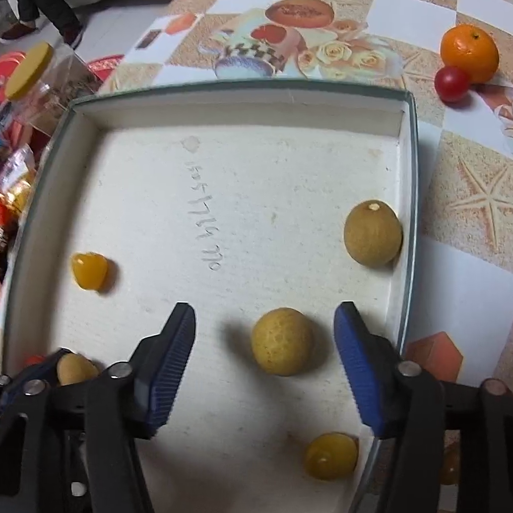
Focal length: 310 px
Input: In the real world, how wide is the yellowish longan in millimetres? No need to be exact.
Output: 26
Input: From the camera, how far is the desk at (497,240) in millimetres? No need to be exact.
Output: 122
